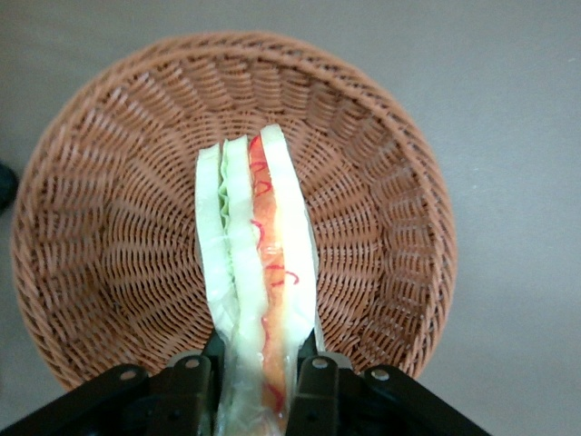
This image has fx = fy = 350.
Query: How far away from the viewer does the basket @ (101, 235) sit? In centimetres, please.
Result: 27.1 cm
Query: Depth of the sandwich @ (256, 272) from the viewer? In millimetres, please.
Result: 144 mm
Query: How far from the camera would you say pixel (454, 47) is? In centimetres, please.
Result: 27.2 cm
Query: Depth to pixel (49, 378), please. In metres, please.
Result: 0.296 m
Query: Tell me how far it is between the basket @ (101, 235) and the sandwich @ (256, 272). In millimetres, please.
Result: 184 mm
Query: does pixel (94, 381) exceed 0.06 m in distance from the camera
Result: yes
